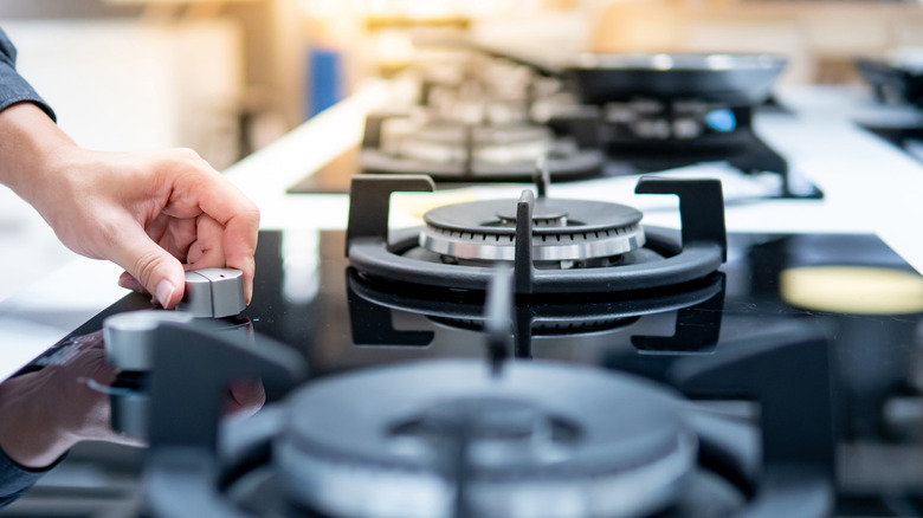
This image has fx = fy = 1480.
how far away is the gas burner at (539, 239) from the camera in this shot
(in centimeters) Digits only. 87
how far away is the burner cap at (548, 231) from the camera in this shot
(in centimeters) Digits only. 87
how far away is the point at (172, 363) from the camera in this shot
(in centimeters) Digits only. 61
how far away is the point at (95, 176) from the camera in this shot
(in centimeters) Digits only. 89
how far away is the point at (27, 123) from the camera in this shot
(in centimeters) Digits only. 94
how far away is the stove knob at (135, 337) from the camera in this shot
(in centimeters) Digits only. 70
